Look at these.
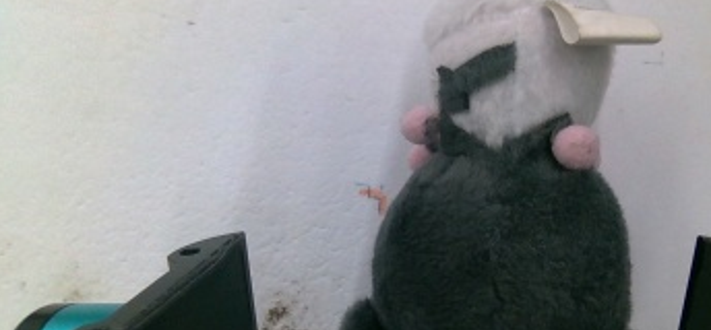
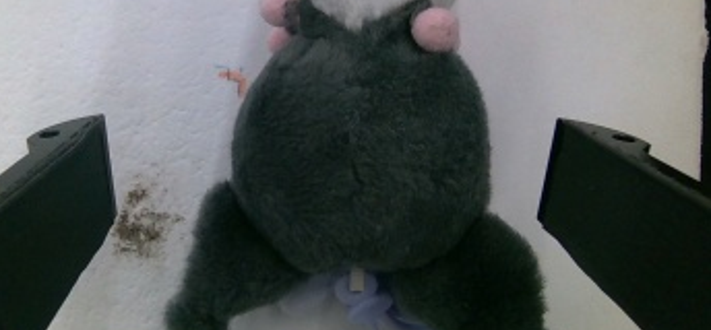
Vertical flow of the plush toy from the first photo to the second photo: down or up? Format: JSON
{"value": "up"}

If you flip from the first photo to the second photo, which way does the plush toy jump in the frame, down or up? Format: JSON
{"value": "up"}

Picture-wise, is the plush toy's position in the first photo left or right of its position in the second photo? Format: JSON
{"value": "right"}

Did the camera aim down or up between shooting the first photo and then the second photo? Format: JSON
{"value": "down"}

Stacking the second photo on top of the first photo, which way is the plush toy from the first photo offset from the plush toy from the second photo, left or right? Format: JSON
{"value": "right"}

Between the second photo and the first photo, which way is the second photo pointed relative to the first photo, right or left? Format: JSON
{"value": "right"}

